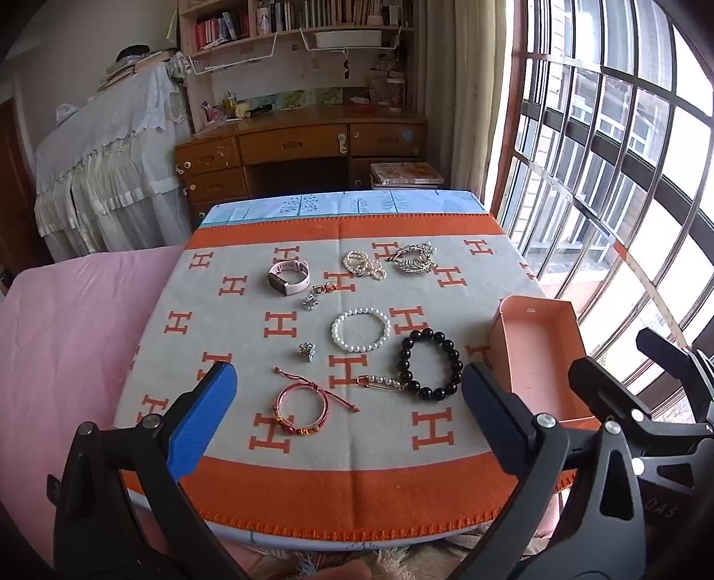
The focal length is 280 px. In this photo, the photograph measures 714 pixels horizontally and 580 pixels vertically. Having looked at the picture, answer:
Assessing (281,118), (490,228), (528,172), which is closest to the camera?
(490,228)

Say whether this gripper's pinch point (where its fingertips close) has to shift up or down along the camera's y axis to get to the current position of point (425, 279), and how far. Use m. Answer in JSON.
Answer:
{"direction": "up", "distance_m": 0.035}

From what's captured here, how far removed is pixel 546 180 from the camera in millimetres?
667

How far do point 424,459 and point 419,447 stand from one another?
0.015m

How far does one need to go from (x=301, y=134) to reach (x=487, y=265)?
0.991m

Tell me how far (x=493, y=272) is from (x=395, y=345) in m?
0.228

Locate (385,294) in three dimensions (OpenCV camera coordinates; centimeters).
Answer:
(5.2, 2.2, 40.2)

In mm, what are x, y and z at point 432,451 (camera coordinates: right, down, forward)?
(86, 181, 239)

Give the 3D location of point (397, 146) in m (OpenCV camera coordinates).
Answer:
(0.212, -0.601, 1.119)

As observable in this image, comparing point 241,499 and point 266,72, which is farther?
point 266,72

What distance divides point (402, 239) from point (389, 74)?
1.317 m

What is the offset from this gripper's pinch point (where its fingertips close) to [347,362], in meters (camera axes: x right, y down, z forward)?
(-0.003, 0.065, 0.195)

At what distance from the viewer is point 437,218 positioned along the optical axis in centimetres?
54.8

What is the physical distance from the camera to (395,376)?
12.12 inches

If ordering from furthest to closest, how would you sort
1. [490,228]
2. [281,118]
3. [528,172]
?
[281,118]
[528,172]
[490,228]

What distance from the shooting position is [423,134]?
1082 mm

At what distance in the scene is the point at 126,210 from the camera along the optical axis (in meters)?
1.098

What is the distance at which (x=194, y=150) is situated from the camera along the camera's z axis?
1.056 meters

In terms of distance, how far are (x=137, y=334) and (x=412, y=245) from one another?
64.9cm

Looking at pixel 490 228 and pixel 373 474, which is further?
pixel 490 228

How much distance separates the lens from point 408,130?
1070 millimetres

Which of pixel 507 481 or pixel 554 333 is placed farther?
pixel 554 333

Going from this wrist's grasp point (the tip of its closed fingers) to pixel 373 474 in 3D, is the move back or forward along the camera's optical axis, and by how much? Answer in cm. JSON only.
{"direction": "forward", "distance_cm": 9.6}

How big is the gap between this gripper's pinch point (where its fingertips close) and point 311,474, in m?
0.194

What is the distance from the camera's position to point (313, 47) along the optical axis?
3.171 feet

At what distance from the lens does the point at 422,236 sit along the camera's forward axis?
50.3 centimetres

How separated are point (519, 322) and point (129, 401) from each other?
0.576 m
